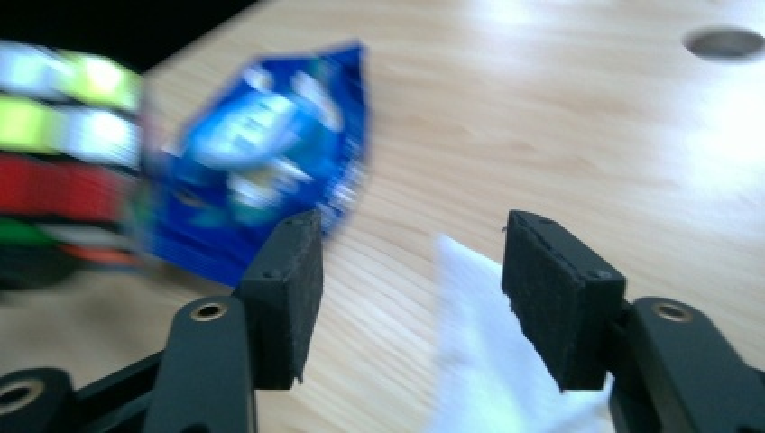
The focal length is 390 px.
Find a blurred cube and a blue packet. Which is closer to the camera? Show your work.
Blurred cube: at (64, 170), depth ≈ 16.5 cm
Blue packet: at (262, 170), depth ≈ 25.1 cm
Depths: 16.5 < 25.1
Closer: blurred cube
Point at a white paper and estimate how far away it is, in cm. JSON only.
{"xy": [479, 370], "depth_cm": 18.1}
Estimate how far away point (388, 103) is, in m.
0.340
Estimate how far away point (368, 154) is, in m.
0.301
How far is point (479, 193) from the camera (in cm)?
25.3
